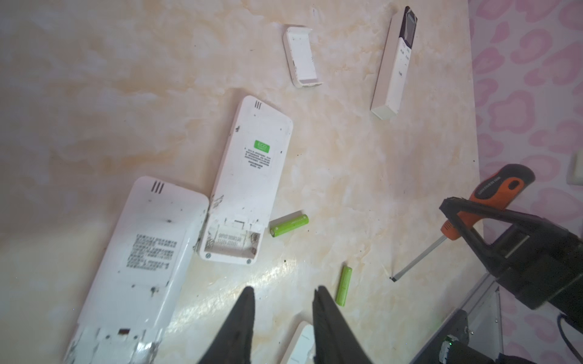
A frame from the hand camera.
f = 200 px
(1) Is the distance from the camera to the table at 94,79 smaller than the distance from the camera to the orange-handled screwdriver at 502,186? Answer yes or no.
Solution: yes
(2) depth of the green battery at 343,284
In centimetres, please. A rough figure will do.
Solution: 25 cm
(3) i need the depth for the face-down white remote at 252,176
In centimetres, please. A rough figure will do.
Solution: 18 cm
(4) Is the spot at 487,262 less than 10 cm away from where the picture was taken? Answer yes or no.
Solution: no
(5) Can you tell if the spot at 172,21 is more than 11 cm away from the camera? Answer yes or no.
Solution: yes
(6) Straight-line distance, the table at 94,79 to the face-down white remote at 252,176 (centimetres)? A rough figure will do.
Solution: 13 cm
